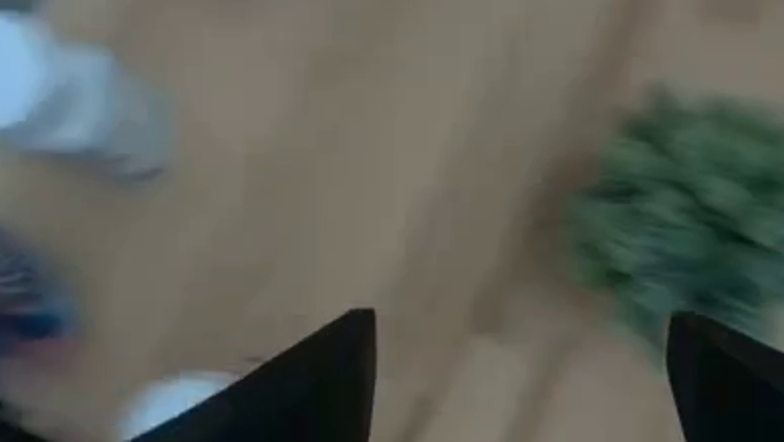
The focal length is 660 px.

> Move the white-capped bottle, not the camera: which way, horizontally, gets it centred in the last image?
Right.
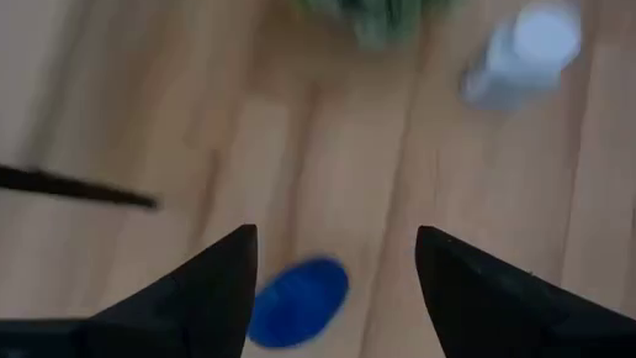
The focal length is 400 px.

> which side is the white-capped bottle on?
Right.
